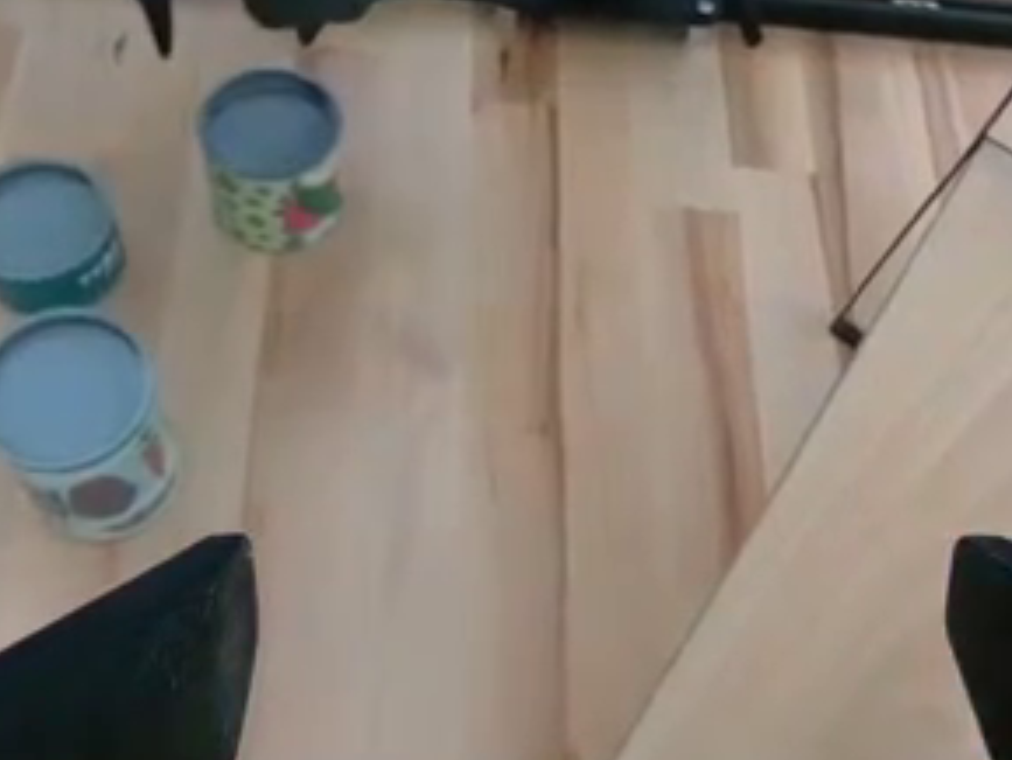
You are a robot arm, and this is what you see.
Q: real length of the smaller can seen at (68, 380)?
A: Roughly 3.6 in at its longest.
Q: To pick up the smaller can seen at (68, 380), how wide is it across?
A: Best guess: 2.3 in.
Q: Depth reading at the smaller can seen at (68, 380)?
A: Depth: 16.5 in.
